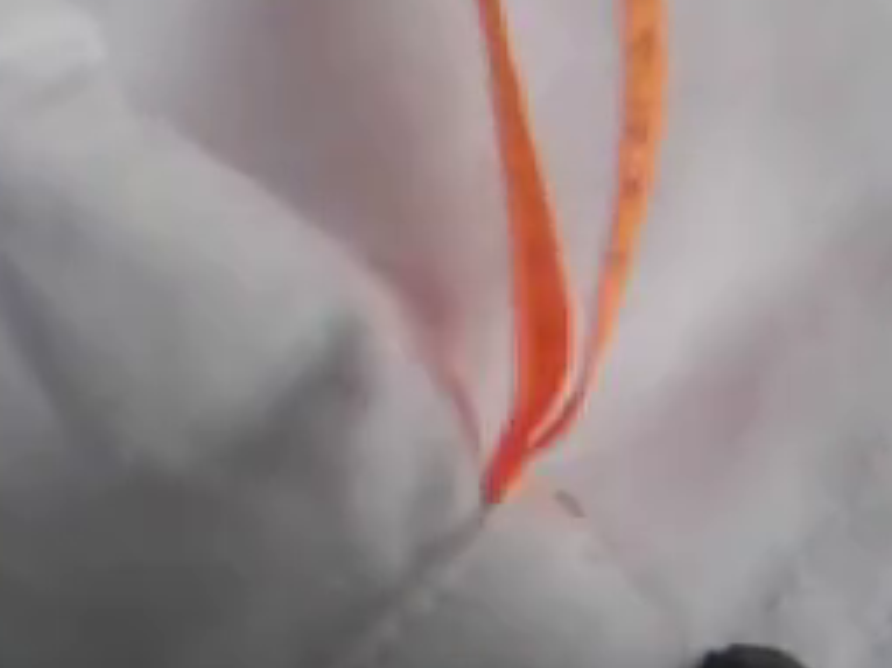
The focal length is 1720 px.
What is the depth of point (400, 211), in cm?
13.6
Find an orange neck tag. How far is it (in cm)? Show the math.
Position in the image: (547, 400)
Edges: (494, 111), (662, 105)
Apparent span = sqrt((662 - 494)**2 + (111 - 105)**2) = 168 px
True span ~ 1.4 cm
Depth = focal length * true span / apparent span = 1720 * 1.4 / 168 = 14.3 cm
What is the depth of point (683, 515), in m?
0.13
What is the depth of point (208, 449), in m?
0.12
